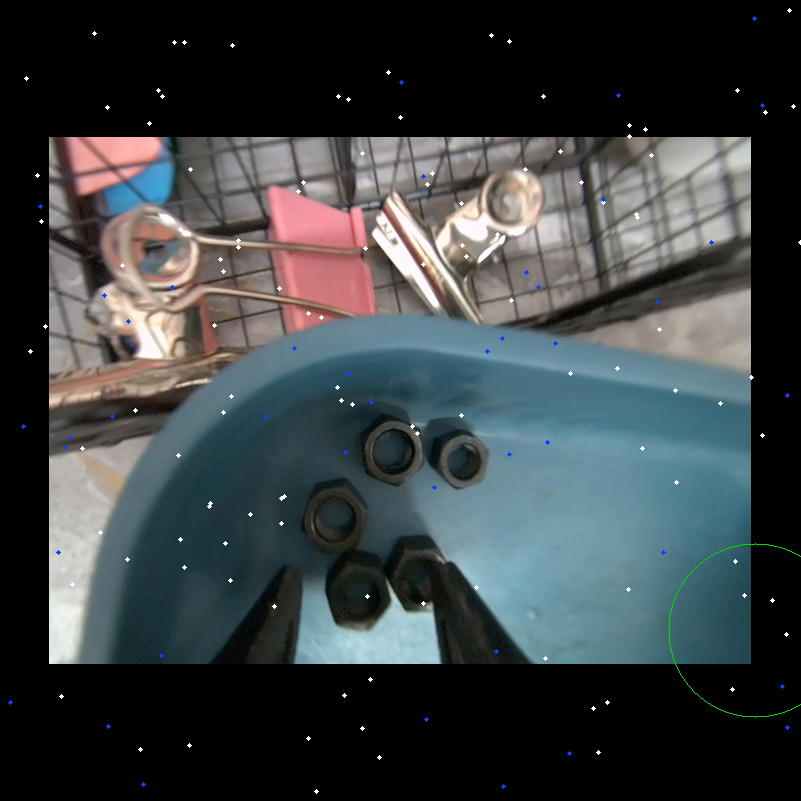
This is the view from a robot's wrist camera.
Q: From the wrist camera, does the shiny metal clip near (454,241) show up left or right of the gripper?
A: Right
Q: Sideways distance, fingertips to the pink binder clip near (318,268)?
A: 0.6 inches left
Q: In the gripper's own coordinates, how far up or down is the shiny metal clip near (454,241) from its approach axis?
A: 3.5 inches up
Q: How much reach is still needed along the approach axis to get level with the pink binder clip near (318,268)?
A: Roughly 1.3 inches
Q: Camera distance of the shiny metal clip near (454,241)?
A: Roughly 3.8 inches
